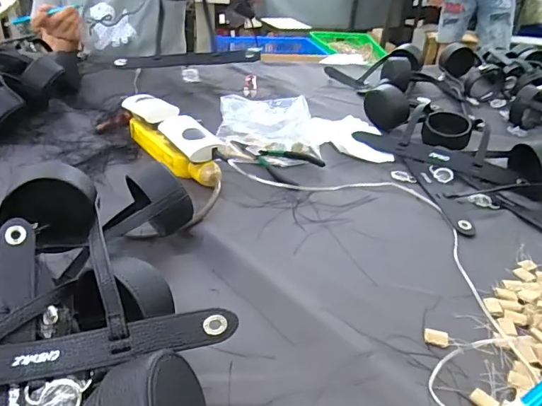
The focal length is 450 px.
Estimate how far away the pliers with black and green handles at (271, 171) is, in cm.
66.2
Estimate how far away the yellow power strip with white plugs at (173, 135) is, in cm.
65.8
